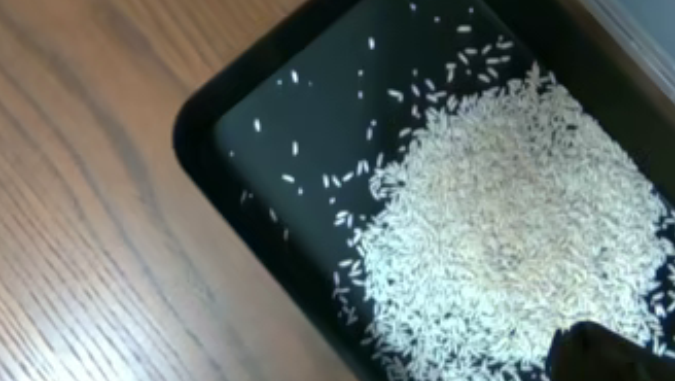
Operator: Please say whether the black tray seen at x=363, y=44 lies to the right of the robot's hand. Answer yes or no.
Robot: yes
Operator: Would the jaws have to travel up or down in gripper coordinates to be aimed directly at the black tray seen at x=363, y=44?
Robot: down
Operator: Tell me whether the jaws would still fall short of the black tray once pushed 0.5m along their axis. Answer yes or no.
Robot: no
